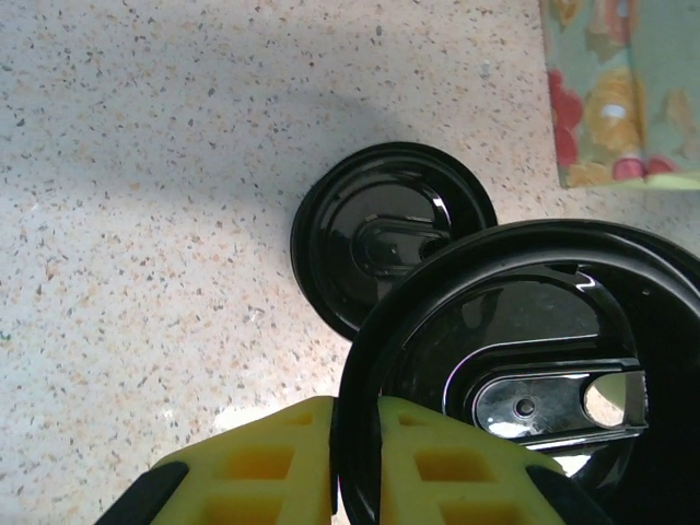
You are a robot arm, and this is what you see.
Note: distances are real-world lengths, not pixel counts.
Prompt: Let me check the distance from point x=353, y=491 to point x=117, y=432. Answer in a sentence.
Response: The distance separating point x=353, y=491 and point x=117, y=432 is roughly 18.6 cm.

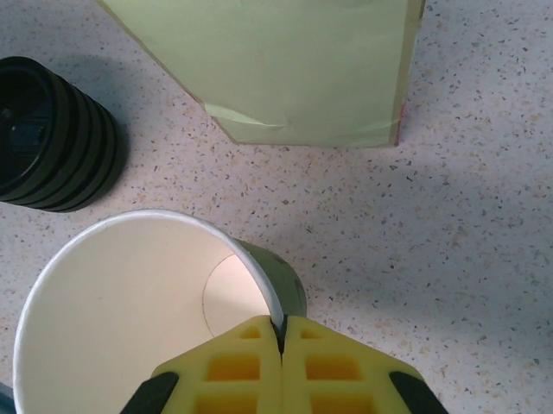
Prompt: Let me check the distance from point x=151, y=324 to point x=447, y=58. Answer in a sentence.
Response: The distance separating point x=151, y=324 and point x=447, y=58 is roughly 23.2 cm.

